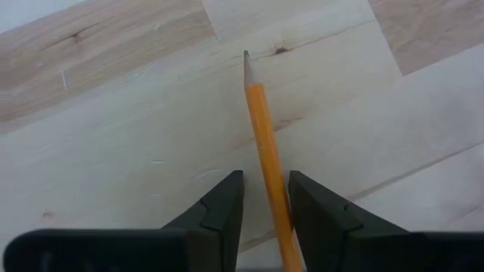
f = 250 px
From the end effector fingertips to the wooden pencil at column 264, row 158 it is 1.2 cm.
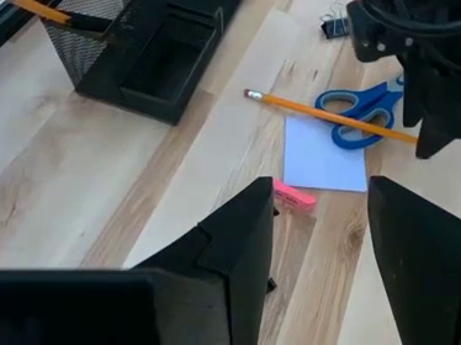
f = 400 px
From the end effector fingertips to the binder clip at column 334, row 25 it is 39.1 cm.
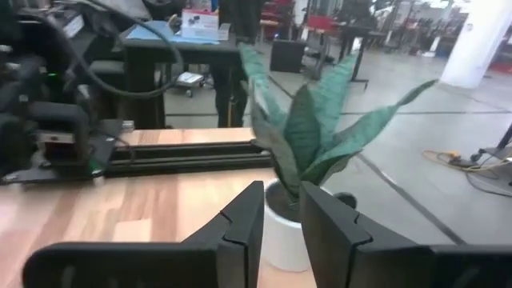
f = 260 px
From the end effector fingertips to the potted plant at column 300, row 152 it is 15.5 cm.
